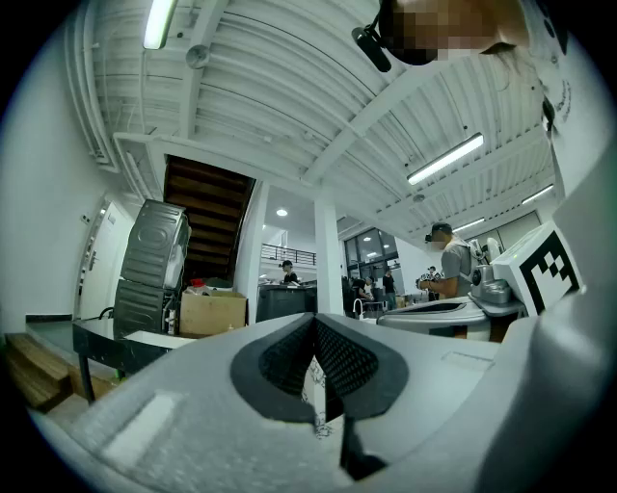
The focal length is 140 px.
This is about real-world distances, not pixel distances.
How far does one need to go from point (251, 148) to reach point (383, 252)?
4.527m

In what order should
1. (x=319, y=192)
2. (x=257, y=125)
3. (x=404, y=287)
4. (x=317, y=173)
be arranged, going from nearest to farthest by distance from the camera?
1. (x=257, y=125)
2. (x=317, y=173)
3. (x=319, y=192)
4. (x=404, y=287)

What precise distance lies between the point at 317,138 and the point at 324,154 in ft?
0.712

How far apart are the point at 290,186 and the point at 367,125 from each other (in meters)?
1.209

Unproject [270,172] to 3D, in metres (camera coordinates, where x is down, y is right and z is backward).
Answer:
(-0.899, -0.496, -1.696)

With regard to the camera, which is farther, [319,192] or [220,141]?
[319,192]

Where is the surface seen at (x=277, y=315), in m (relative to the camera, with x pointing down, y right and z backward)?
(0.780, -0.353, -1.463)

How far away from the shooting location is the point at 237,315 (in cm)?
103.9

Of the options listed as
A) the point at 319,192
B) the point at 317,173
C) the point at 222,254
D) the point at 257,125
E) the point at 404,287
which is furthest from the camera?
the point at 404,287

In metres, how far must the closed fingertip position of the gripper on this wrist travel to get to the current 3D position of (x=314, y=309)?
2.045

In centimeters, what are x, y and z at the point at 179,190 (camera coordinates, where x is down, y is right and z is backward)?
(-79.3, -191.6, -164.9)

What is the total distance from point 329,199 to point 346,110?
120.2 centimetres

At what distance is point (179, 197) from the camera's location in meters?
1.699

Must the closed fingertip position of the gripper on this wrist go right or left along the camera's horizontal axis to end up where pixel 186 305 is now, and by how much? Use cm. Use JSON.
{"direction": "left", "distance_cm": 92.1}

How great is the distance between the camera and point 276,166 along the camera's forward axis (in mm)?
1738

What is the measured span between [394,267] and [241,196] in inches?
211.30

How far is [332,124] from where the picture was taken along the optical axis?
135.0cm

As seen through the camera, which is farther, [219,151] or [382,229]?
[382,229]

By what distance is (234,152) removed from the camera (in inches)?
56.76

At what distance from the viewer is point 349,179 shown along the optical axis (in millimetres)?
2145

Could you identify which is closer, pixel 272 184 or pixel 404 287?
pixel 272 184

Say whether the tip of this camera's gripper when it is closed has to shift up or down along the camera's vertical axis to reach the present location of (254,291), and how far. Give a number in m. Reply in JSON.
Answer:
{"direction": "down", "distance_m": 0.420}

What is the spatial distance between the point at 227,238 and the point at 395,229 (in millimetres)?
3800

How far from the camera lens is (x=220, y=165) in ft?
4.900

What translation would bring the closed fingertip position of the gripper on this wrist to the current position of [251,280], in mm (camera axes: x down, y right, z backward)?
(318, -595, -1264)

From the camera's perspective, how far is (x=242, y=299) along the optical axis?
1.091 metres

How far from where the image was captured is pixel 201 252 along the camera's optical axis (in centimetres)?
241.7
